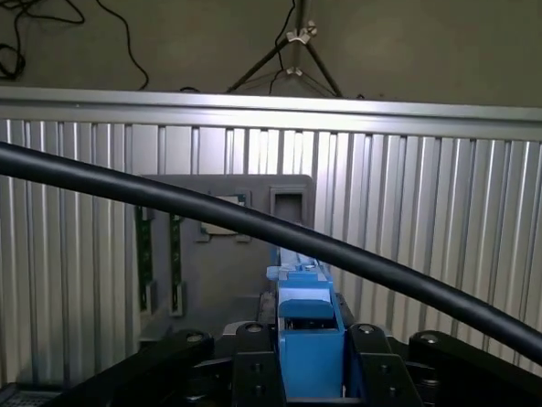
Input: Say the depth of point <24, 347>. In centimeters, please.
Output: Approx. 44.2 centimeters.
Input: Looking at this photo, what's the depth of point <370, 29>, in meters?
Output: Approx. 1.274 meters.
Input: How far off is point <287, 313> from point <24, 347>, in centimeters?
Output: Approx. 47.7 centimeters.
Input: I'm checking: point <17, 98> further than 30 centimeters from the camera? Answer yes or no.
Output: Yes.
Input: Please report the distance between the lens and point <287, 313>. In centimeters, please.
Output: Approx. 11.2 centimeters.
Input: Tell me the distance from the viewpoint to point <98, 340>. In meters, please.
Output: Approx. 0.443 meters.
